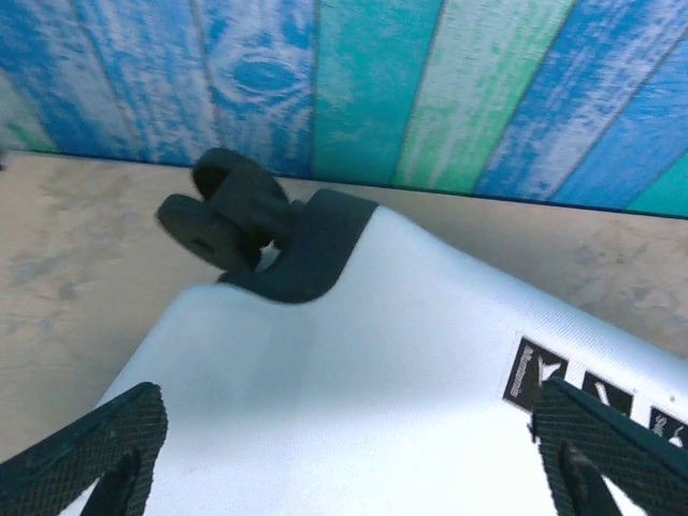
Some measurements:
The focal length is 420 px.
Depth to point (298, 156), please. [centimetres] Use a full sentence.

In this image, the depth of point (298, 156) is roughly 45.9 centimetres.

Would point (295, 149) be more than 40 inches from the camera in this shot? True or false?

False.

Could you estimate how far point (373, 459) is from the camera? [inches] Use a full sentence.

The camera sees point (373, 459) at a depth of 5.9 inches.

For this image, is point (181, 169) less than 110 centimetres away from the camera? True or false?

True.

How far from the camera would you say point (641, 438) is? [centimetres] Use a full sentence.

The camera sees point (641, 438) at a depth of 6.5 centimetres.

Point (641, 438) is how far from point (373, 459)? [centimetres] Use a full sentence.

The Euclidean distance from point (373, 459) to point (641, 438) measures 10.1 centimetres.

